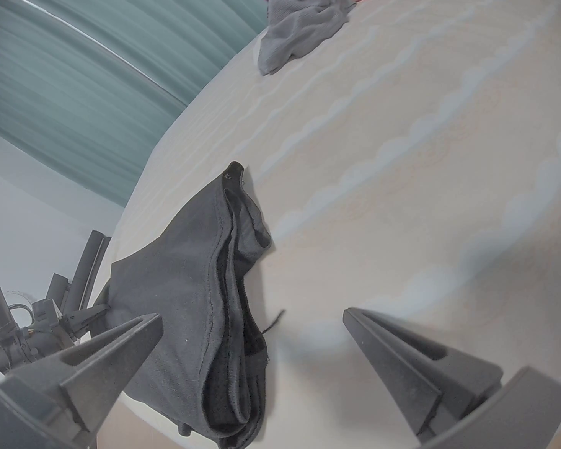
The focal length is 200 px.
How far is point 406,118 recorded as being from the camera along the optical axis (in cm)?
11.4

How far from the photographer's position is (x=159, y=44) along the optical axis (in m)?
0.893

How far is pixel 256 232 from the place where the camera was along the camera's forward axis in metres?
0.143

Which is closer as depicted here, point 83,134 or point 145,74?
point 145,74

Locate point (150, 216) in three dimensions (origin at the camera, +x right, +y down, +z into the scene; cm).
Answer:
(-29.4, -1.8, 39.1)

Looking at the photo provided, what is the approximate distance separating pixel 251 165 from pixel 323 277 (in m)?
0.143

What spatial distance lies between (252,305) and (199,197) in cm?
12.3

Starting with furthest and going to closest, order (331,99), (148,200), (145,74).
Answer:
(145,74), (148,200), (331,99)

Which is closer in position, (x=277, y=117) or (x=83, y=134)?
(x=277, y=117)

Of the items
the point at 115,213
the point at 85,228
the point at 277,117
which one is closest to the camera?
the point at 277,117

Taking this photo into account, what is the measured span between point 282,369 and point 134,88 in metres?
1.882

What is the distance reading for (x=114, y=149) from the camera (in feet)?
4.713

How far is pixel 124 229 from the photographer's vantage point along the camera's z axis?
585mm

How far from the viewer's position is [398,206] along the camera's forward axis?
0.325ft

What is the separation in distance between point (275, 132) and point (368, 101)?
0.100m

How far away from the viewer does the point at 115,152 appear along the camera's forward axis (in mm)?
1467

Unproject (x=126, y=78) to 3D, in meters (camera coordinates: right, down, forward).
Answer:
(-1.134, -1.133, 1.000)

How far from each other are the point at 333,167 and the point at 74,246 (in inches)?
112.32

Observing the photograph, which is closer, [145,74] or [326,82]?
[326,82]

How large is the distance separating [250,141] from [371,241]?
0.189 m

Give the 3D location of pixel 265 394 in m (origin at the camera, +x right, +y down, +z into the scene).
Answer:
(-0.005, 0.094, 0.090)

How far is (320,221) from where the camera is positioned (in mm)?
126

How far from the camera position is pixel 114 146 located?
1.416 metres
